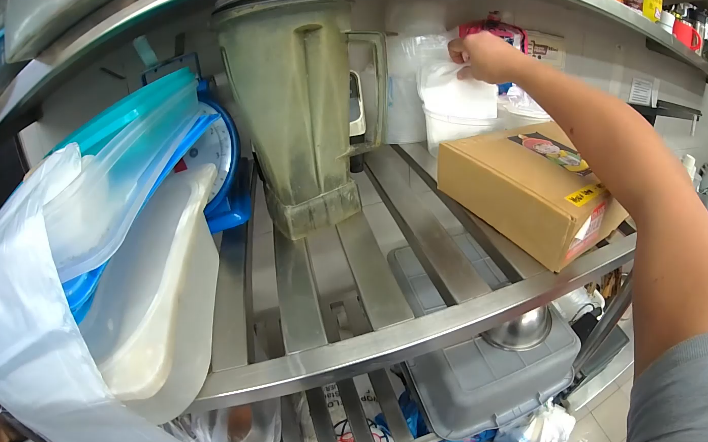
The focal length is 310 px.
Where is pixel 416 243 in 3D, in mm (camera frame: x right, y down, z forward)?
(72, 26, 353)

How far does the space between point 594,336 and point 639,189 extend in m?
0.522

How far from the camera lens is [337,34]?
0.865 ft

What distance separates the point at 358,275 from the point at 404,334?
3.38 inches

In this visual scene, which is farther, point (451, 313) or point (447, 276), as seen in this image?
point (447, 276)

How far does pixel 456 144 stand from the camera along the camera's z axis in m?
0.374

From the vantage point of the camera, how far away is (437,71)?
0.450 m

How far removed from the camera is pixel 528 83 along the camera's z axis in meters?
0.327

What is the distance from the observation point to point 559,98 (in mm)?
280

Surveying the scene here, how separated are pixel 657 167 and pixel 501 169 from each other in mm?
172

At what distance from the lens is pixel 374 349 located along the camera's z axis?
0.786 feet

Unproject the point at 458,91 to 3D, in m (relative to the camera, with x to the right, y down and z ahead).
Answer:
(0.168, -0.223, 0.477)

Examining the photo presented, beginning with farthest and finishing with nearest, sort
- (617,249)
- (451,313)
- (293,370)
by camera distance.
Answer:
(617,249) → (451,313) → (293,370)

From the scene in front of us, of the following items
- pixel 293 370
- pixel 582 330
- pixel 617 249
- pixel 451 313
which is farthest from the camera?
pixel 582 330

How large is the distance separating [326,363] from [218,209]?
285 mm

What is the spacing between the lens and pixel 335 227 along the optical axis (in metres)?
0.386

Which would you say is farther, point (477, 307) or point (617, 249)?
point (617, 249)

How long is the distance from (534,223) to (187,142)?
362 mm

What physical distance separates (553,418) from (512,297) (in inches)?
27.49

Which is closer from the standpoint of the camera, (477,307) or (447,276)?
(477,307)

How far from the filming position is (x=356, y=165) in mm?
490

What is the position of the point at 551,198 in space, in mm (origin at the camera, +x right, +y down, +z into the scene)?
(191, -27, 262)

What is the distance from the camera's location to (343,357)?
9.37 inches
